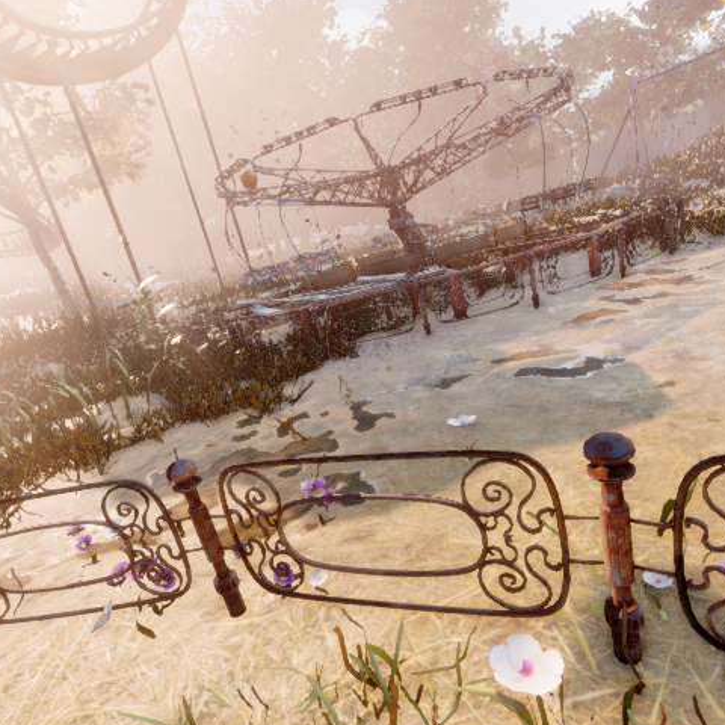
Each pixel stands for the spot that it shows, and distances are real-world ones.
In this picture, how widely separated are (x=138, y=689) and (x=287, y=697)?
0.87 m

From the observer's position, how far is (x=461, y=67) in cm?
6648

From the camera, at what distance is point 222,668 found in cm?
232

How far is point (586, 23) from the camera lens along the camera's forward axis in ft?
219

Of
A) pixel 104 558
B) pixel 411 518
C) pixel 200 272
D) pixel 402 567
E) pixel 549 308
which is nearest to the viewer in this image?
pixel 402 567

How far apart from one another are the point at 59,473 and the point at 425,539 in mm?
5471

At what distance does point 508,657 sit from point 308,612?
4.24 feet

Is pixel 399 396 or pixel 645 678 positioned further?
pixel 399 396

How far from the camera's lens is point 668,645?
1922 millimetres

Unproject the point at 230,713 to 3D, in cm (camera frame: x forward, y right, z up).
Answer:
(206, -60, -161)

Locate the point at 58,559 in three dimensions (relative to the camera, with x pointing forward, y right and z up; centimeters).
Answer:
(398, -265, -172)

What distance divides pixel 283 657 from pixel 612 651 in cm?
150

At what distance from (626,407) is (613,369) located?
104 cm

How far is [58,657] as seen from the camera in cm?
268

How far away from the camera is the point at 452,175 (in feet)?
245

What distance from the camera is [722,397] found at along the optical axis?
397 centimetres

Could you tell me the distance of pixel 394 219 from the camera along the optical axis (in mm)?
14678

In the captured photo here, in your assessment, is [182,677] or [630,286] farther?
[630,286]

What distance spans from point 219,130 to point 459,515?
70.6 m

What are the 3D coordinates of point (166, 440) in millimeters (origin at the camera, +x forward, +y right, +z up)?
(6493, -2696, -1091)

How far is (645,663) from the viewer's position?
1.86m

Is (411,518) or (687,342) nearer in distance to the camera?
(411,518)

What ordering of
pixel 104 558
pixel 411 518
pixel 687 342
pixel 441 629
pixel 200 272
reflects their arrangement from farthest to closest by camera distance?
1. pixel 200 272
2. pixel 687 342
3. pixel 104 558
4. pixel 411 518
5. pixel 441 629
